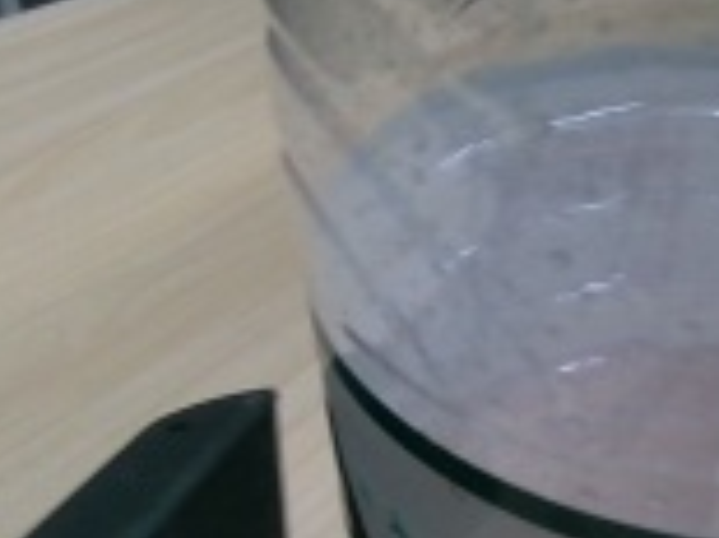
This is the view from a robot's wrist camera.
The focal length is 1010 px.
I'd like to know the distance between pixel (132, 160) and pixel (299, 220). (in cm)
6.4
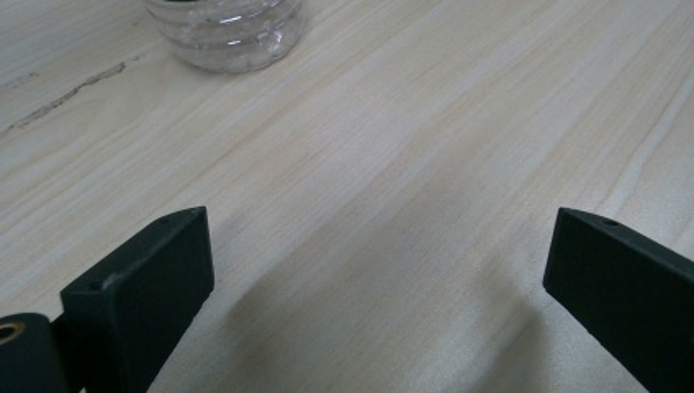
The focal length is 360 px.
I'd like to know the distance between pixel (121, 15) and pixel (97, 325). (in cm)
17.8
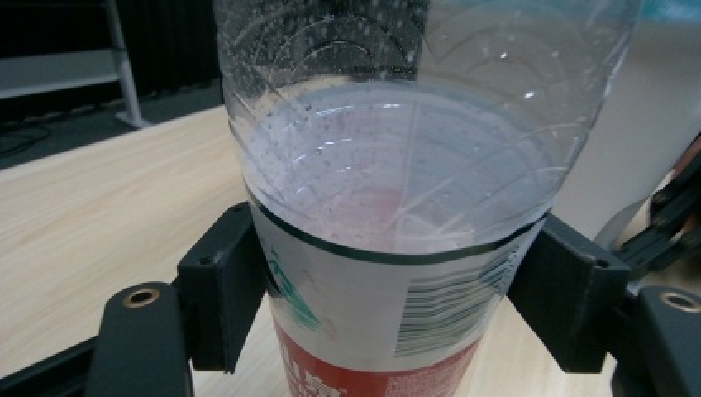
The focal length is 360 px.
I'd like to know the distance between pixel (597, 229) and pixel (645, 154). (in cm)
5.6
